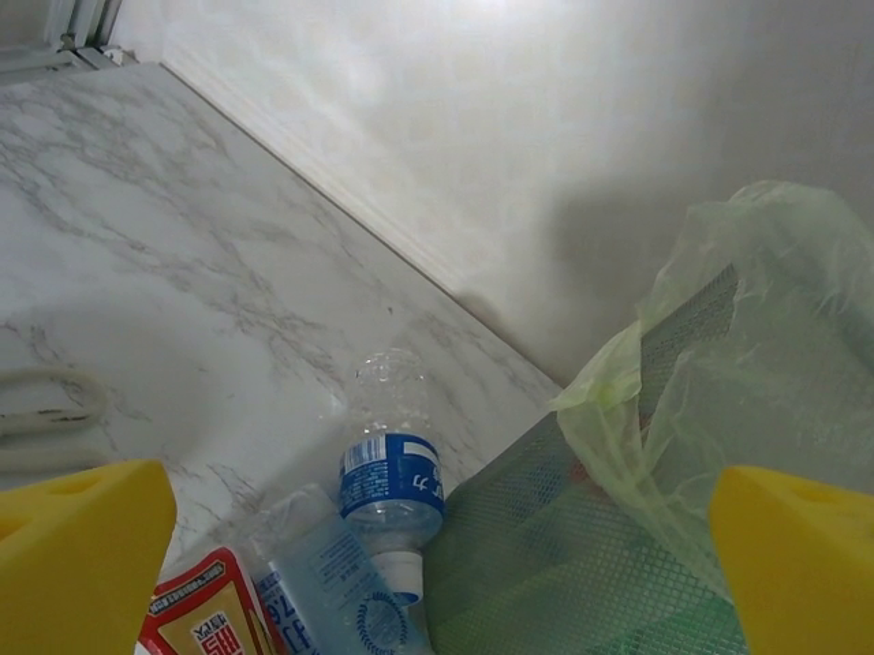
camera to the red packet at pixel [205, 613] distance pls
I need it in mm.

207

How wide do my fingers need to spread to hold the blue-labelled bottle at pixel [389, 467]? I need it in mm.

60

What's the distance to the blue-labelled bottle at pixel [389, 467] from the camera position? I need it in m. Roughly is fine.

0.31

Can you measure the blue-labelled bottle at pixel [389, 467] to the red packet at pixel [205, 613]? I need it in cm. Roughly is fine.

13

